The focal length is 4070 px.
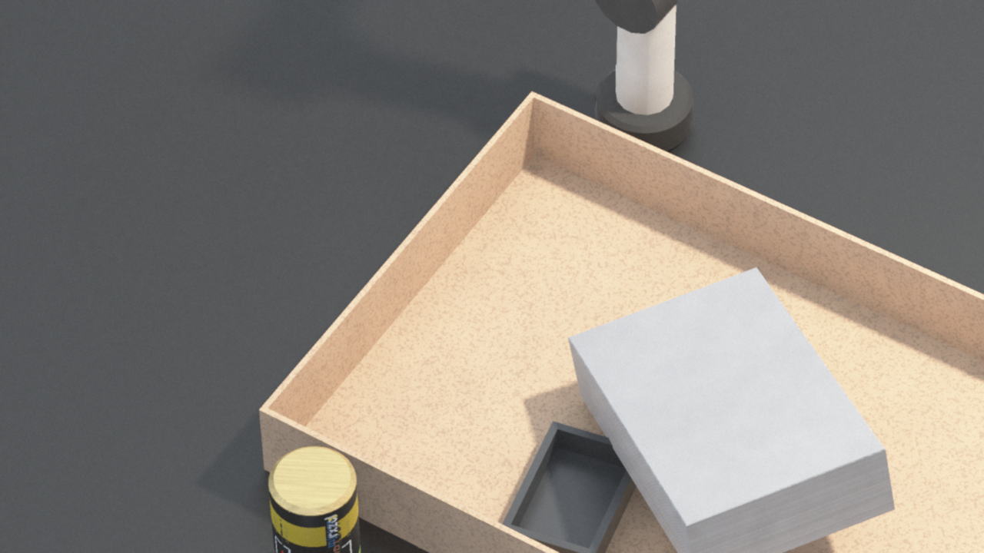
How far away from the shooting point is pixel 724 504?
9.934 ft

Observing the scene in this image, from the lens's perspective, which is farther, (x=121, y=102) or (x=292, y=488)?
(x=121, y=102)

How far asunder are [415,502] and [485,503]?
84 millimetres

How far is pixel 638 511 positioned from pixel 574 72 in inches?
18.87

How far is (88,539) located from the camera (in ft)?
10.410

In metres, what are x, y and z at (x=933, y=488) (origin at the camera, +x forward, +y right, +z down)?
(3.192, 0.346, 0.167)

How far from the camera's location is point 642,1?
10.804 feet

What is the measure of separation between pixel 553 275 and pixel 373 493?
294 millimetres

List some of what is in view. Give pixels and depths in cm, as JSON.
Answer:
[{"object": "tray", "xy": [572, 492], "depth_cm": 319.0}]

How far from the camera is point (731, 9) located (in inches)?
139.51

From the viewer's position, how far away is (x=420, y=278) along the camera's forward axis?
3323 mm

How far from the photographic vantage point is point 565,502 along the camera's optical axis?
318.4cm

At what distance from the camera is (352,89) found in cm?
348.6

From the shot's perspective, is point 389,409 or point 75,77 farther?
point 75,77

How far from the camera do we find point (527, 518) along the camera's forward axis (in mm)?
3174

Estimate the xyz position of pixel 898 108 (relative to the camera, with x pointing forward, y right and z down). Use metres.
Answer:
(3.464, 0.346, -0.143)

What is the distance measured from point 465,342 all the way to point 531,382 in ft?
0.225

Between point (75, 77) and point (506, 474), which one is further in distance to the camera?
point (75, 77)
